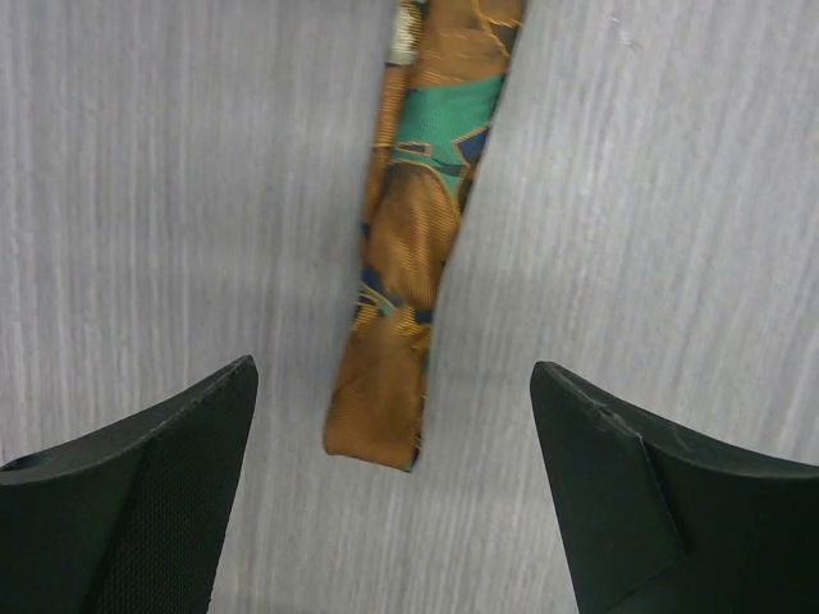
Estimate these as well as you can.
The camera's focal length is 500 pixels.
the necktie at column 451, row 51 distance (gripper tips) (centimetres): 10
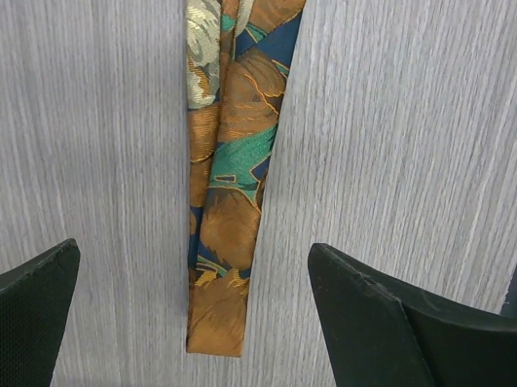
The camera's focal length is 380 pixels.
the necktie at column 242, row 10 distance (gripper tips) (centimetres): 11
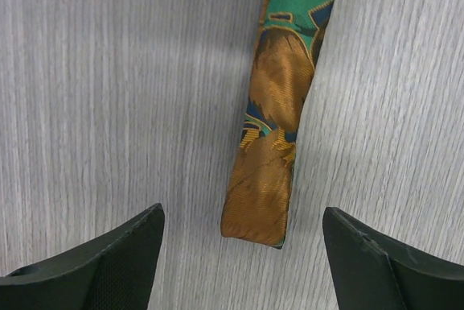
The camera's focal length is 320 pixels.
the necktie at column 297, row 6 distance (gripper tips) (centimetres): 9
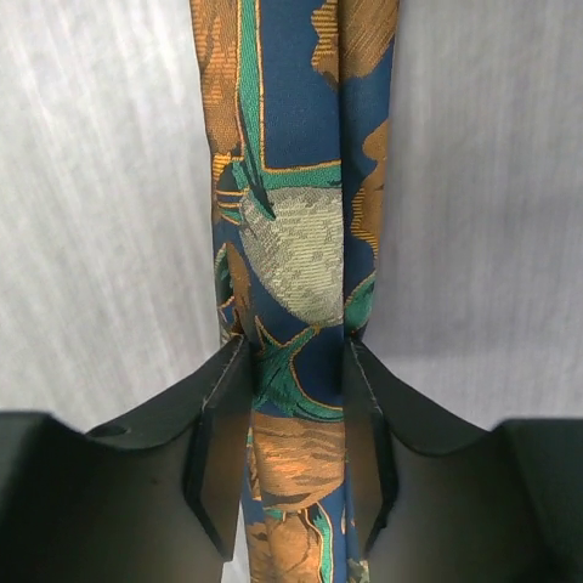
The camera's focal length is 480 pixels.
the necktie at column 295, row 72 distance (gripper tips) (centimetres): 8
